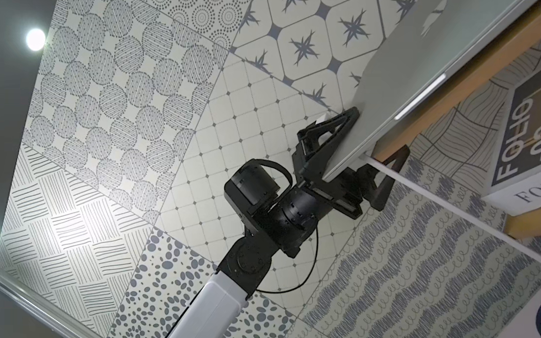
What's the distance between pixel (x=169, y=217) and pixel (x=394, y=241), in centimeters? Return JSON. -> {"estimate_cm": 42.7}
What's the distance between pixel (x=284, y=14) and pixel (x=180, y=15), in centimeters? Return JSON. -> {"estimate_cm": 18.2}
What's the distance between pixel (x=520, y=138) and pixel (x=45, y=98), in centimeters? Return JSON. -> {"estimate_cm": 77.8}
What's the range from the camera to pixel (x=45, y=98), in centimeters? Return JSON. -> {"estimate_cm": 63.4}
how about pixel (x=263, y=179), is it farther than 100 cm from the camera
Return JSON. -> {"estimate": false}
